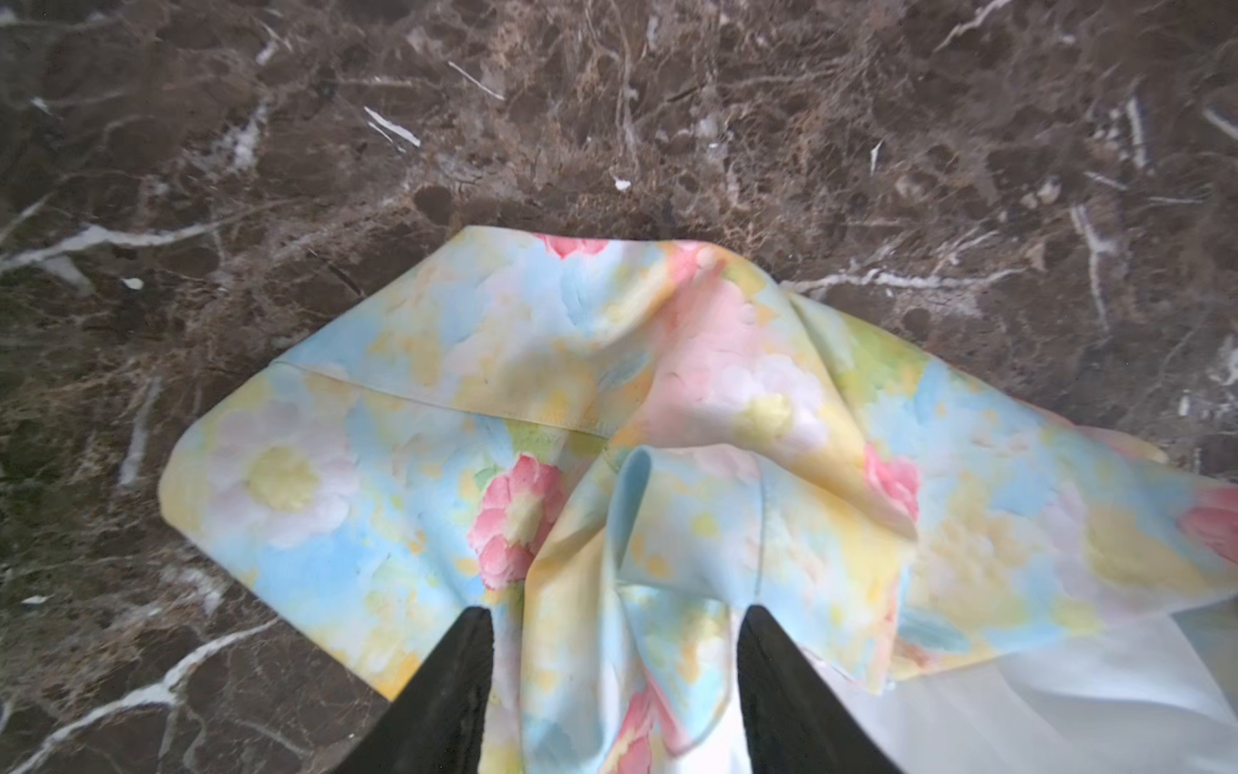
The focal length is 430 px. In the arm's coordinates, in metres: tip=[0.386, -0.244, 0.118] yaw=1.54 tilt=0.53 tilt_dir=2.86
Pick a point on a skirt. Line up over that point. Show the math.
Skirt: pixel (469, 376)
Going straight down, the gripper lands at: (586, 557)
Error right in the image ≈ -0.043 m
Error up in the image ≈ 0.059 m
Image right, in the arm's axes = (cos(yaw), sin(yaw)) = (cos(1.54), sin(1.54)) = (0.031, 1.000)
Image up, in the arm's axes = (-sin(yaw), cos(yaw)) = (-1.000, 0.031)
Move = error right × image right + error up × image up = -0.043 × (0.031, 1.000) + 0.059 × (-1.000, 0.031) = (-0.060, -0.041) m
New position = tip + move = (0.386, -0.244) + (-0.060, -0.041) = (0.326, -0.285) m
Distance to move = √((-0.060)² + (-0.041)²) = 0.073 m
Already lined up (within 0.02 m)? 0.073 ≥ 0.02, so no
